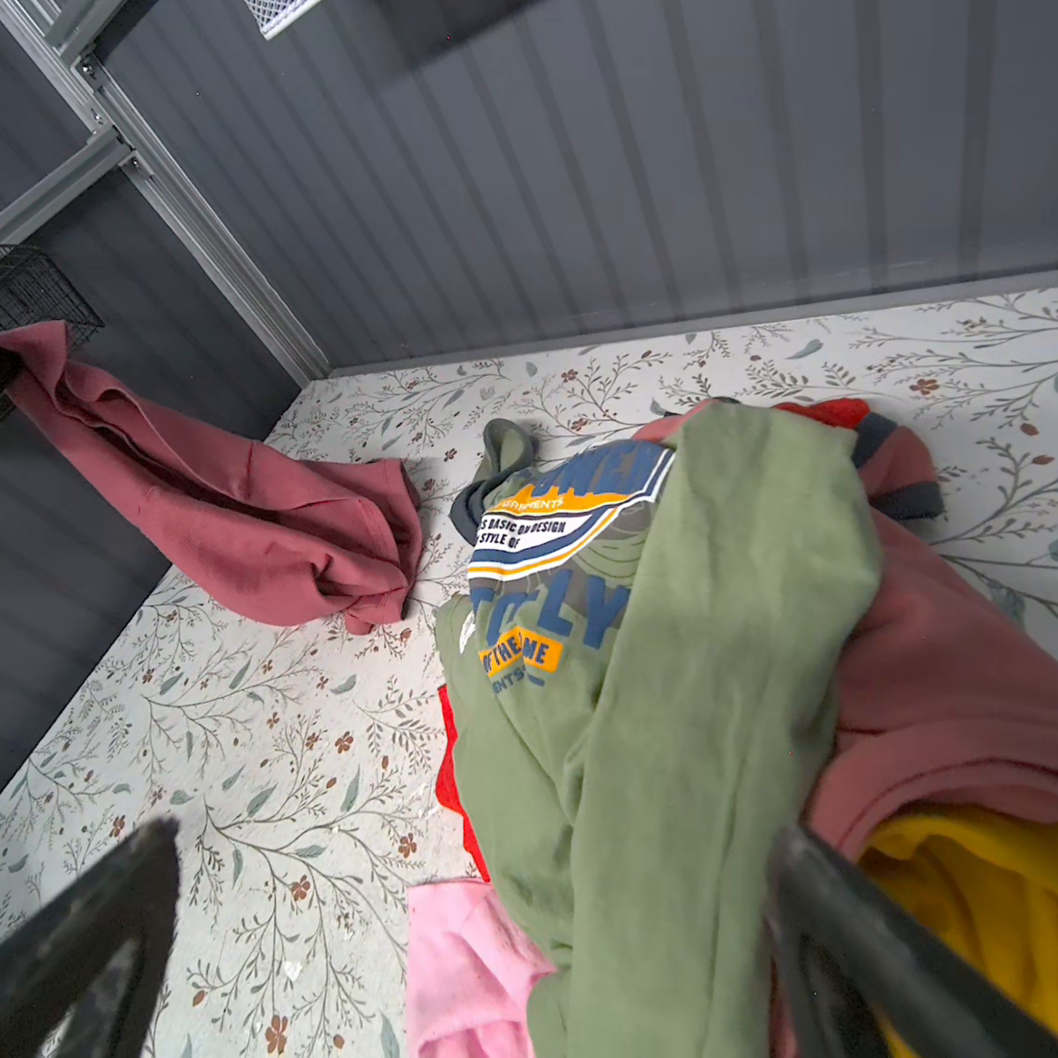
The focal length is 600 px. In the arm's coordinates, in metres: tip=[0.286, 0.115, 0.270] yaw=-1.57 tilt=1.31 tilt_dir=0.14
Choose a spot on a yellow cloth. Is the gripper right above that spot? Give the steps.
Yellow cloth: pixel (1024, 872)
Spot straight below the gripper: (661, 994)
Offset right in the picture ≈ 0.100 m
Offset up in the picture ≈ 0.019 m
Picture right, in the arm's axes = (cos(yaw), sin(yaw)) = (cos(-1.57), sin(-1.57)) = (0.001, -1.000)
Picture up, in the arm's axes = (-sin(yaw), cos(yaw)) = (1.000, 0.001)
Move = offset right × picture right + offset up × picture up = 0.100 × (0.001, -1.000) + 0.019 × (1.000, 0.001) = (0.019, -0.100) m
New position = tip + move = (0.286, 0.115) + (0.019, -0.100) = (0.305, 0.015) m
Distance to move = √(0.019² + (-0.100)²) = 0.102 m
Lined up (within 0.02 m)? 0.102 ≥ 0.02, so no
